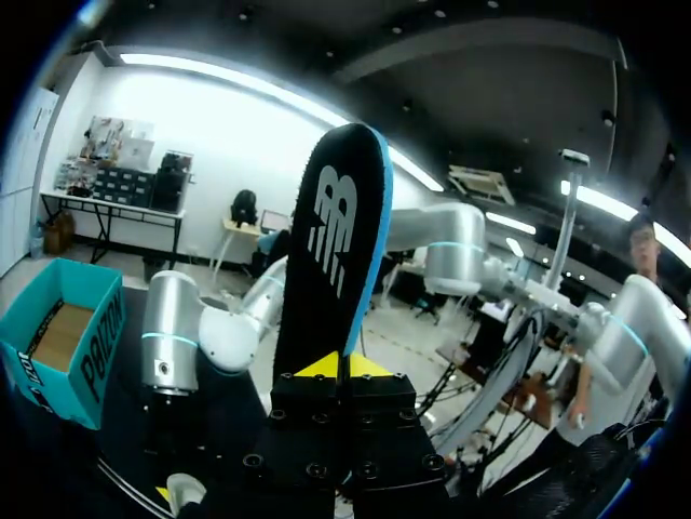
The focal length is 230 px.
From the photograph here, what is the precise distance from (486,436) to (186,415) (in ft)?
6.91

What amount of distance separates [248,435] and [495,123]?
360.7 centimetres

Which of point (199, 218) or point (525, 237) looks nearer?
point (199, 218)

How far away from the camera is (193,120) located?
1.90m

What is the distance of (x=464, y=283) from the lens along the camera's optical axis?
1.289 ft

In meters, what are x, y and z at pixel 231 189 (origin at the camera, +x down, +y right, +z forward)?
(-0.990, -1.495, 2.568)

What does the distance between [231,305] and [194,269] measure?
0.94 metres

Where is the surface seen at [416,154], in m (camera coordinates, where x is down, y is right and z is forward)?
(-1.948, 1.202, 3.497)

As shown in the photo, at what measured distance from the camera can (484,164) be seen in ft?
10.03

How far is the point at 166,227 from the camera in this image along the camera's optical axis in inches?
87.36

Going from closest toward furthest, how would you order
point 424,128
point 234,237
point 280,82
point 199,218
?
point 280,82
point 199,218
point 234,237
point 424,128

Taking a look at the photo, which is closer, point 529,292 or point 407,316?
point 529,292

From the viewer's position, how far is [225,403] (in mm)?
387

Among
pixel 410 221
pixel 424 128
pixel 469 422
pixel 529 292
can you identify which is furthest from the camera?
pixel 424 128

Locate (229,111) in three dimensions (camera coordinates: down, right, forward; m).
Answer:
(-1.958, -1.493, 2.119)

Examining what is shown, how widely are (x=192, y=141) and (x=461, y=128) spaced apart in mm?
3753

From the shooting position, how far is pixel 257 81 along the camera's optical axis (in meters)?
1.85

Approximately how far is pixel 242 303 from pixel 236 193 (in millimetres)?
2682

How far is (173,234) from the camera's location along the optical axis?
90.47 inches

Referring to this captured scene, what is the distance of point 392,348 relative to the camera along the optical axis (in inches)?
99.61

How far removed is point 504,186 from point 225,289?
4.14 m

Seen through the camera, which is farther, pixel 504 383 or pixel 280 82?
pixel 280 82

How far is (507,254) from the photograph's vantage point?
18.500 ft
